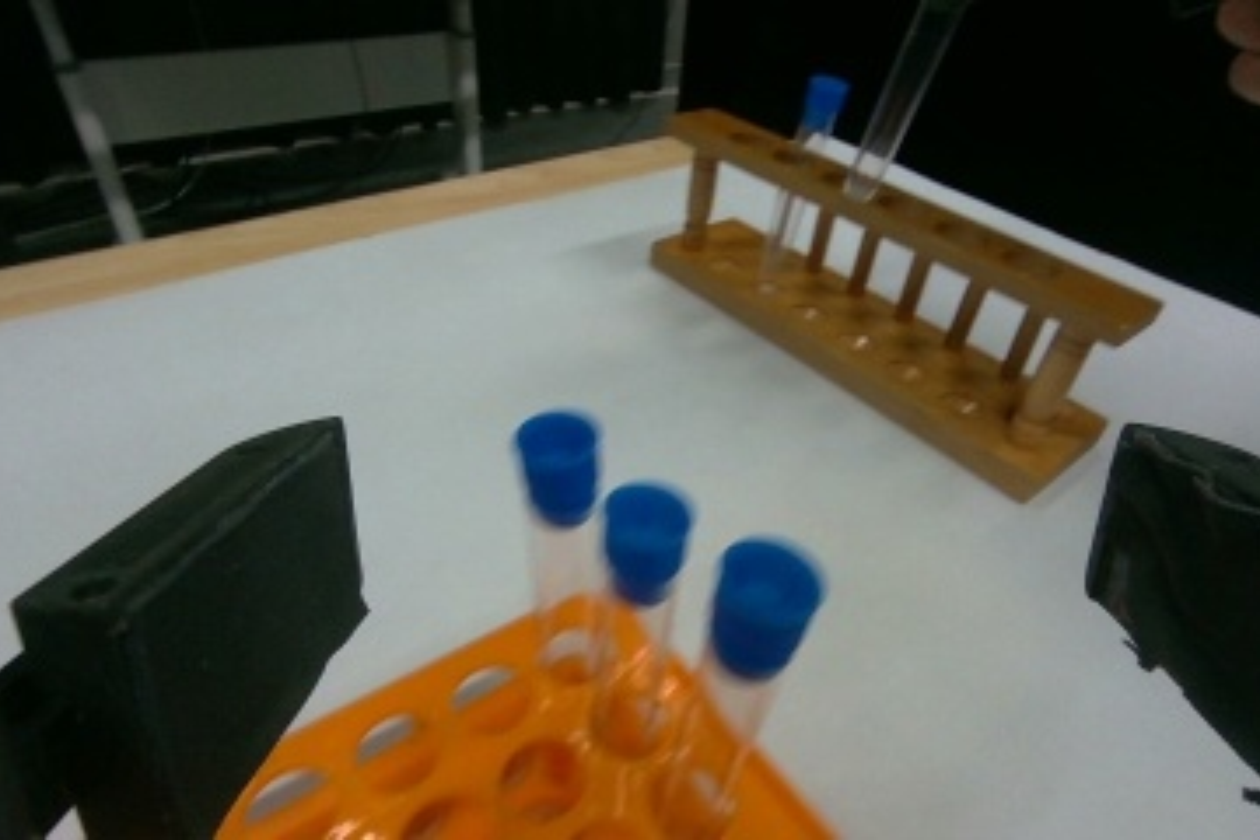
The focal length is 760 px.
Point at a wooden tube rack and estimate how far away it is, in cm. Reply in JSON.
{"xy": [981, 407], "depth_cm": 33.8}
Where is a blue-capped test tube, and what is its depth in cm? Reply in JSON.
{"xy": [771, 589], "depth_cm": 11.5}
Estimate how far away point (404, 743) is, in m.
0.166
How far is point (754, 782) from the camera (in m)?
0.163
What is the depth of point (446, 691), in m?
0.174
